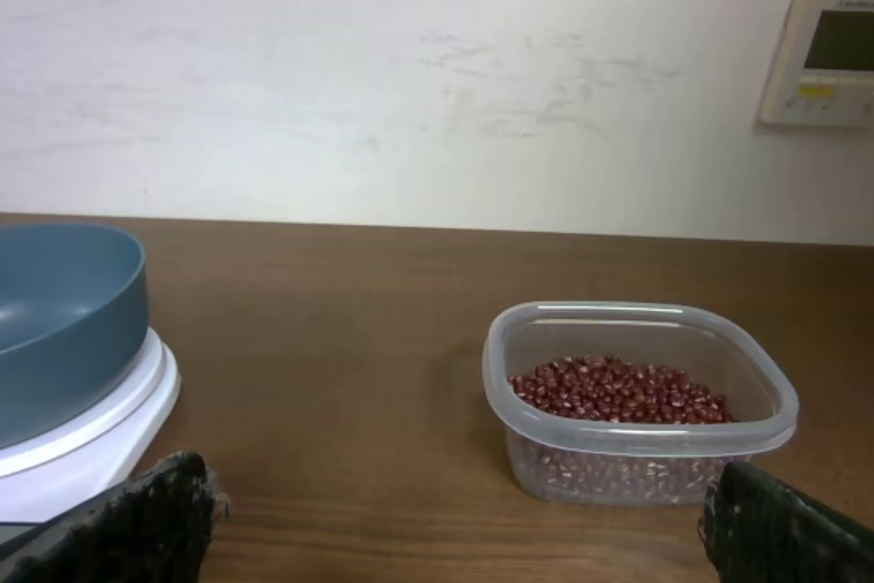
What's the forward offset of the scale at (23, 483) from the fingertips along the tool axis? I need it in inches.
Looks like 4.9 in.
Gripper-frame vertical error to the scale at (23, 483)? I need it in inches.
Go 5.0 in down.
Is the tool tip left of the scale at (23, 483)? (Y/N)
N
